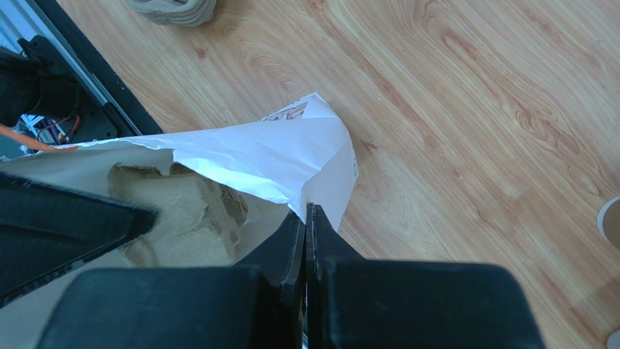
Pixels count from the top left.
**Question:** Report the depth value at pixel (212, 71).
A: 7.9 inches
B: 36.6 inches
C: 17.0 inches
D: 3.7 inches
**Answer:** C

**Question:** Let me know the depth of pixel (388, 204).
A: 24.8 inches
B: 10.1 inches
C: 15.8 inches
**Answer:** C

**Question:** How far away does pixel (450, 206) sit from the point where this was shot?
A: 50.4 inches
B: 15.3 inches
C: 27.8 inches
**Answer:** B

